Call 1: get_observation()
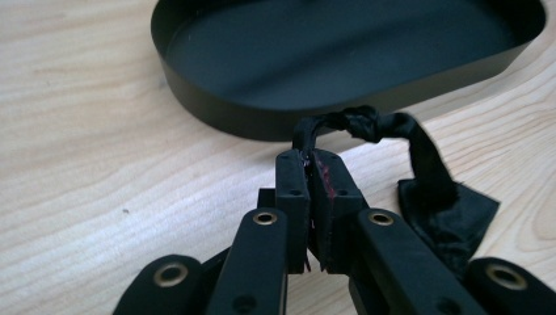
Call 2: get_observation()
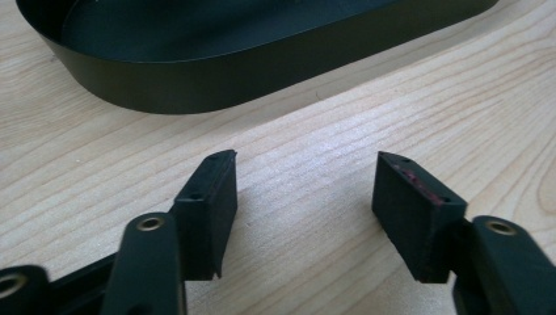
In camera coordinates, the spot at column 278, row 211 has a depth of 0.106 meters.
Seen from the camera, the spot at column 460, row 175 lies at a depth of 0.115 meters.
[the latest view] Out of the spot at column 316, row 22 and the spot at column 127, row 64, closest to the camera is the spot at column 127, row 64.
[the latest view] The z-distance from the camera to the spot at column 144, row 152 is 0.120 meters.
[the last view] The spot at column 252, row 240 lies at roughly 0.101 meters from the camera.
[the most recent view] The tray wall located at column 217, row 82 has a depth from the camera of 0.116 meters.
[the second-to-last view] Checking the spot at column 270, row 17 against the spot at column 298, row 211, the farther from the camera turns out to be the spot at column 270, row 17.
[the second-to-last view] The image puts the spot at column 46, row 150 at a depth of 0.154 meters.
